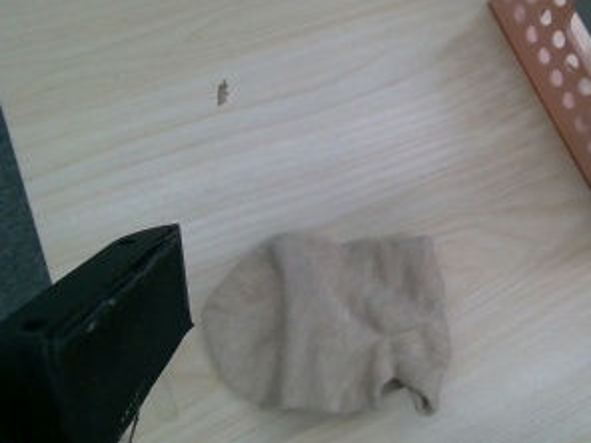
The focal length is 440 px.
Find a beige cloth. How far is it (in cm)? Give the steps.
Position in the image: (326, 326)
Opposite edges: (202, 319), (446, 327)
Size in the image = √((446 − 202)² + (327 − 319)²) = 244 px
Actual size ≈ 12.1 cm
Depth = focal length × actual size / size in the image = 440 × 12.1 / 244 = 21.8 cm
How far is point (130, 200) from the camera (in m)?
0.23
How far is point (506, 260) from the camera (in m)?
0.24
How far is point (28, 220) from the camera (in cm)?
78.5
